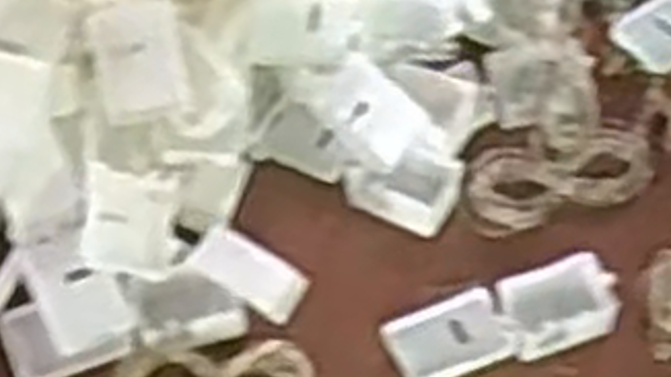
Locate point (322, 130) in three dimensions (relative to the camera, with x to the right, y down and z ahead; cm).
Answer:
(-0.3, -1.5, 41.7)

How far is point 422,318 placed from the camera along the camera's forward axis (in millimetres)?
383

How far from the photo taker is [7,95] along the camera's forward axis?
366mm

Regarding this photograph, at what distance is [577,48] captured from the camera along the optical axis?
16.70 inches

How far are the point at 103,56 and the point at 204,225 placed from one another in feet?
0.153

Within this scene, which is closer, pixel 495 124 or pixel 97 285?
pixel 97 285

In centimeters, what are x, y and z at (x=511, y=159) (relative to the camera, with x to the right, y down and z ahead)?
(4.6, -0.8, 41.4)

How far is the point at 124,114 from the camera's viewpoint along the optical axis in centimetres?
38.7

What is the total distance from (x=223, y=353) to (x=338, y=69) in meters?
0.082

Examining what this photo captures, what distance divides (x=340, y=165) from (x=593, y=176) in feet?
0.217

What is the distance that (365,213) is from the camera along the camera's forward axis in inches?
16.10

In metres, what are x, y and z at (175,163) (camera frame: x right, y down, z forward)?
(-0.038, -0.006, 0.383)

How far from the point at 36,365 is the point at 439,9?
0.460 ft

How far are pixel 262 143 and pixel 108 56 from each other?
57mm

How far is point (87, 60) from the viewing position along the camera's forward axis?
15.06 inches

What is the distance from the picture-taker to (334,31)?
1.351 ft

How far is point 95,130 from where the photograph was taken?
0.386 metres

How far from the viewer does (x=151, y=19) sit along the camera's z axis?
0.382m

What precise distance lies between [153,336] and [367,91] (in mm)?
85

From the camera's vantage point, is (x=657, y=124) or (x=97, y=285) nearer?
(x=97, y=285)
